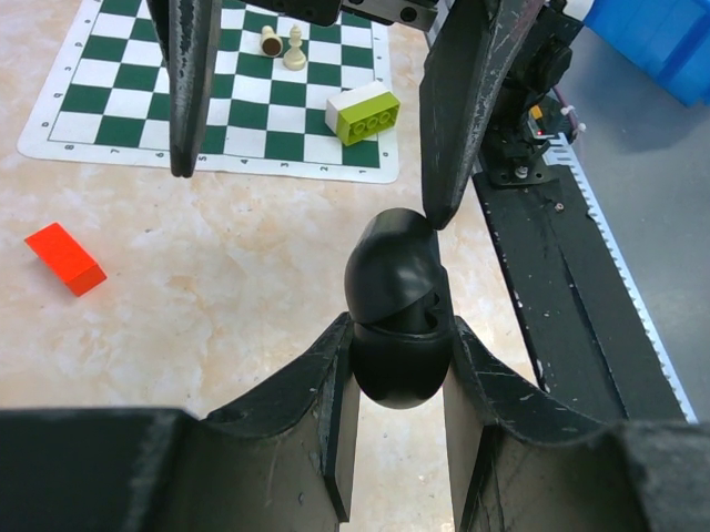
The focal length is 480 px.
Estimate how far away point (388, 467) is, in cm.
34.2
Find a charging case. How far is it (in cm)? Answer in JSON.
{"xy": [395, 277], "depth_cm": 10.7}
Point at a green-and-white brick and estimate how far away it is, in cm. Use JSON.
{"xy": [363, 112], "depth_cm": 46.8}
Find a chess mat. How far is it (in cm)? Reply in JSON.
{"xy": [221, 100], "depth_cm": 48.0}
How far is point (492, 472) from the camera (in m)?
0.064
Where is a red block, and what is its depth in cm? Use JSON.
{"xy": [64, 256], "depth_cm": 34.6}
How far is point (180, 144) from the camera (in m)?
0.114
